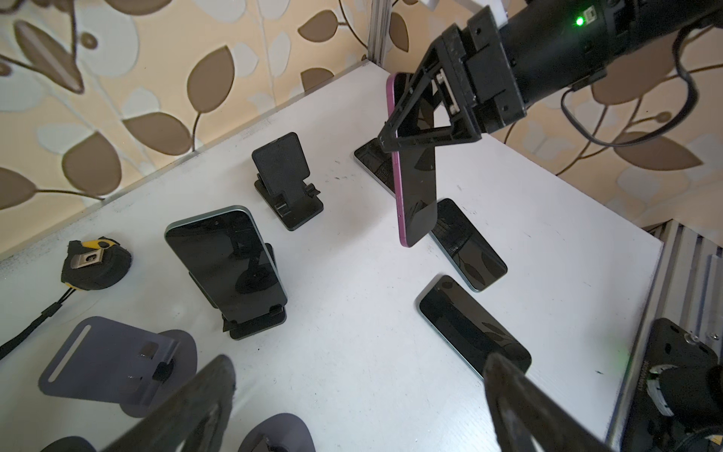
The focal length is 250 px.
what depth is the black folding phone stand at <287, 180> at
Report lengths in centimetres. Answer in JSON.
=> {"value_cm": 36.9}
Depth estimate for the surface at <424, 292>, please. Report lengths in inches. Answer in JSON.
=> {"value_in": 14.4}
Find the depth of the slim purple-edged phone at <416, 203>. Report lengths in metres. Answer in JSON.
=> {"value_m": 0.251}
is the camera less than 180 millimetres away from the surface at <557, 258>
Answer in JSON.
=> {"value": false}
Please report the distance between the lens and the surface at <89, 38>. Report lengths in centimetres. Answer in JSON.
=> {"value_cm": 31.8}
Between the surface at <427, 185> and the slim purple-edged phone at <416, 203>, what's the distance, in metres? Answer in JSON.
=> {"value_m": 0.027}
